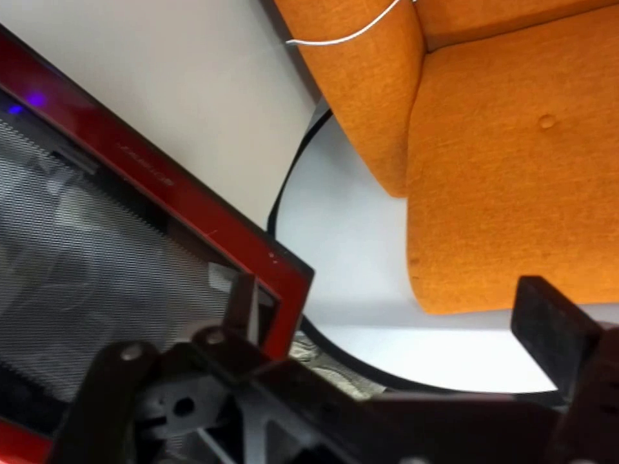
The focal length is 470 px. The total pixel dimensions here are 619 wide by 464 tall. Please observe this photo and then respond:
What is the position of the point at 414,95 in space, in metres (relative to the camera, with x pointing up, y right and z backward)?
(0.278, 0.212, -0.965)

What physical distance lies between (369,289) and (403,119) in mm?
366

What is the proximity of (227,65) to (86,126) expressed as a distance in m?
0.40

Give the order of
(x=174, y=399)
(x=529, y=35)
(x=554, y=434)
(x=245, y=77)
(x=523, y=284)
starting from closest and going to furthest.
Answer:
(x=554, y=434) → (x=174, y=399) → (x=523, y=284) → (x=245, y=77) → (x=529, y=35)

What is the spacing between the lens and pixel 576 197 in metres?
0.72

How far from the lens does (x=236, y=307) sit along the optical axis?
13.0 cm

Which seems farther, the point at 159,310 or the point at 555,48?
the point at 555,48

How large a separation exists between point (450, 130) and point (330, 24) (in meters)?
0.29

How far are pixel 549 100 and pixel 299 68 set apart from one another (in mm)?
446

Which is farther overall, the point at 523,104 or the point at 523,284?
the point at 523,104

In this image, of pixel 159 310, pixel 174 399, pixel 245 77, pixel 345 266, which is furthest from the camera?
pixel 345 266

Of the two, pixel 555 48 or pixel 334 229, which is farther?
pixel 334 229

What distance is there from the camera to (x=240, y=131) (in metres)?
0.74

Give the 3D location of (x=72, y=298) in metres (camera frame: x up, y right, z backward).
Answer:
(-0.048, -0.171, -0.338)

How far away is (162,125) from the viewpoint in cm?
60.2

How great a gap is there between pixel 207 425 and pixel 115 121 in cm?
31.5

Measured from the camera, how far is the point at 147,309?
0.37m

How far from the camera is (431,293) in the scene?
0.81 m

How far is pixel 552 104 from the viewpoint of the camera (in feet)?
2.62

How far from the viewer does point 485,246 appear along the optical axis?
763 mm

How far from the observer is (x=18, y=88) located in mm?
335

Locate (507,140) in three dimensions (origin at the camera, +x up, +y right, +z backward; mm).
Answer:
(157, 336, -814)

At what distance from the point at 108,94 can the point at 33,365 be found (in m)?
0.33
